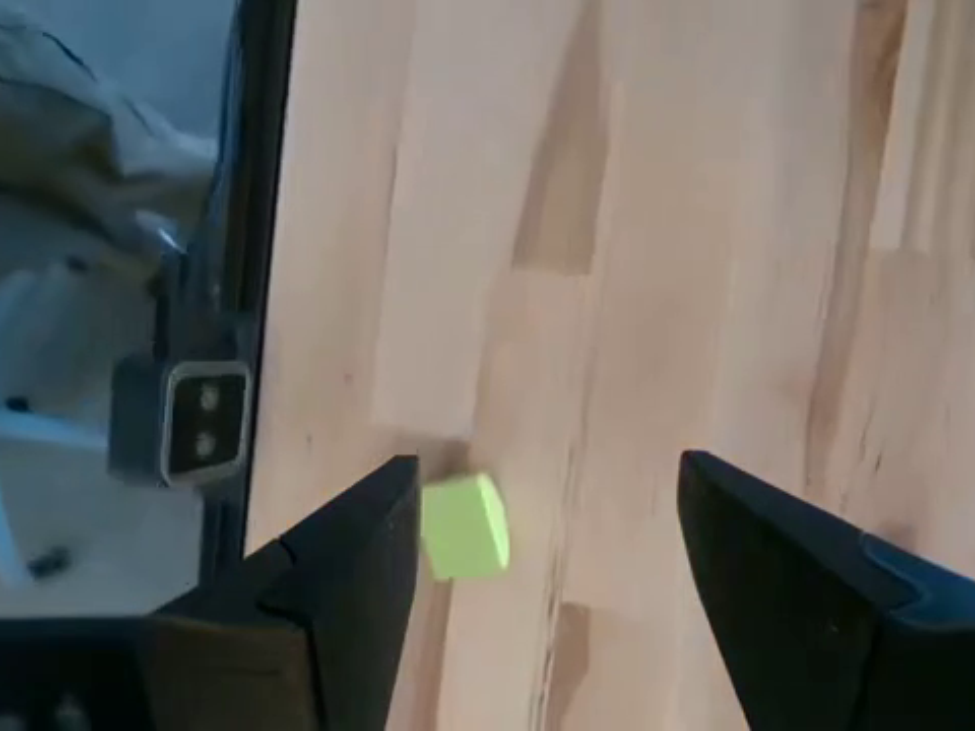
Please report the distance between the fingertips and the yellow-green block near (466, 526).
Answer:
0.148 m.
